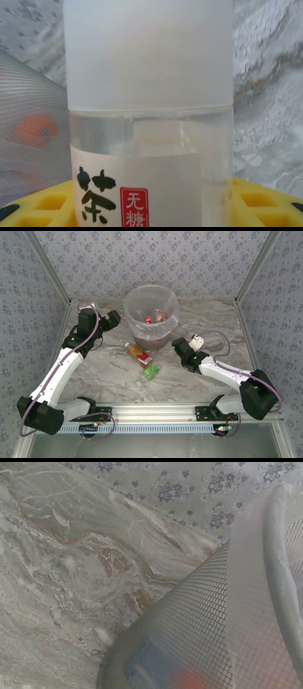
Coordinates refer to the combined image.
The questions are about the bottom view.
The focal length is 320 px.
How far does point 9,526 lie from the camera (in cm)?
40.2

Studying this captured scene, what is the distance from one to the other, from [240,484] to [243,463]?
42 millimetres

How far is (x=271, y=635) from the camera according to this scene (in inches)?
5.86

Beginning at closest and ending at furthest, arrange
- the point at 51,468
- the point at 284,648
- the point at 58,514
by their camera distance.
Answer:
the point at 284,648
the point at 58,514
the point at 51,468

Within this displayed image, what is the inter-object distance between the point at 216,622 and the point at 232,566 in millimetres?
44

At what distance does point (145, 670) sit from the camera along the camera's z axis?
0.926 feet

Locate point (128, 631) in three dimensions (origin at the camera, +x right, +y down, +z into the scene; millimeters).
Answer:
(-28, 66, 373)

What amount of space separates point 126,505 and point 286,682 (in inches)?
17.35

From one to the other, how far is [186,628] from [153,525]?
32.9 centimetres

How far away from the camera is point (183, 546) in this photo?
0.564 m

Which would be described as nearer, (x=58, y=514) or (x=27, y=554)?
(x=27, y=554)

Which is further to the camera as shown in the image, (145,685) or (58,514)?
(58,514)

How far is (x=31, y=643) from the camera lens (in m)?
0.351

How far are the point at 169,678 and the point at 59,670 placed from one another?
0.158 meters

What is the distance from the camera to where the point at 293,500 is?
0.719 ft

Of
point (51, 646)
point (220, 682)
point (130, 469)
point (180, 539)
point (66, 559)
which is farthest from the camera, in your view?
point (180, 539)

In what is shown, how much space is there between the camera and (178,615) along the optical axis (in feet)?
0.865

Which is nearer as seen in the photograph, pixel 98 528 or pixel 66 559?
pixel 66 559

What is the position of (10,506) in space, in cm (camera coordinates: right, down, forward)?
(-18.9, -9.3, 41.7)

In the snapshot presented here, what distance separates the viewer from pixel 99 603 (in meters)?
0.422

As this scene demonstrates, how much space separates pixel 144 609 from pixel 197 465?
24.4cm

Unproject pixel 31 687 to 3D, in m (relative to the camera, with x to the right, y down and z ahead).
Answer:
(-0.128, 0.120, 0.329)

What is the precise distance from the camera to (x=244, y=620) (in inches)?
6.53
